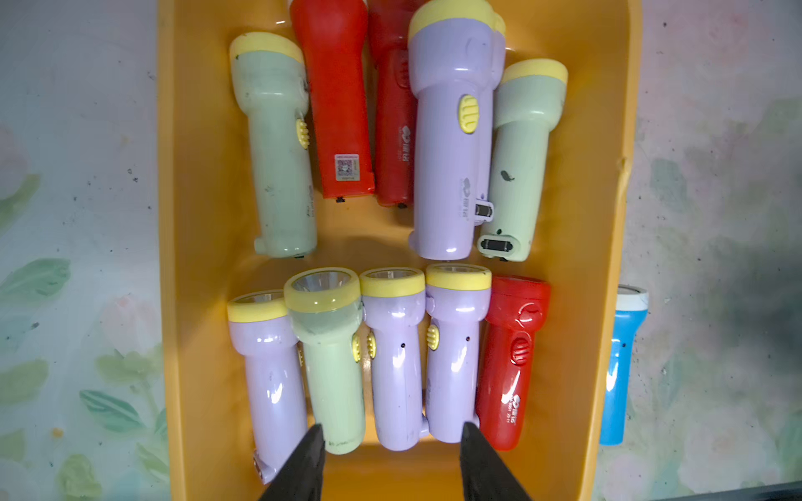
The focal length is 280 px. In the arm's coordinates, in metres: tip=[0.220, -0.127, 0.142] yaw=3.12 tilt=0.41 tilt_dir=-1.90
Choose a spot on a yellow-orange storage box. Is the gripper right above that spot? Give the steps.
Yellow-orange storage box: at (168, 259)
Spot straight below the gripper: (374, 337)
Error right in the picture ≈ -0.100 m
Error up in the picture ≈ 0.052 m
Picture right, in the arm's axes = (cos(yaw), sin(yaw)) = (cos(3.12), sin(3.12)) = (-1.000, 0.022)
Picture up, in the arm's axes = (-sin(yaw), cos(yaw)) = (-0.022, -1.000)
Move = error right · picture right + error up · picture up = -0.100 · (-1.000, 0.022) + 0.052 · (-0.022, -1.000) = (0.099, -0.054) m
Goal = tip + move = (0.220, -0.127) + (0.099, -0.054) = (0.319, -0.181) m
Distance to move = √(0.099² + (-0.054)²) = 0.113 m
Lined up (within 0.02 m)? 0.113 ≥ 0.02, so no
